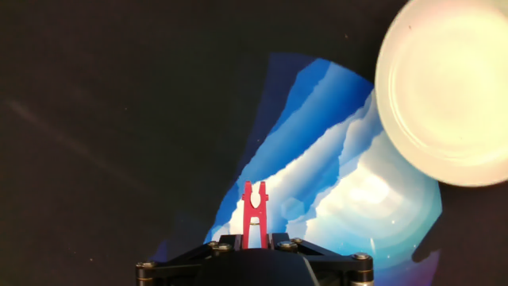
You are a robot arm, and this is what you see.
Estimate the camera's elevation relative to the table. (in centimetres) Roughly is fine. 38
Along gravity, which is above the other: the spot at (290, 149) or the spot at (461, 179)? spot at (461, 179)
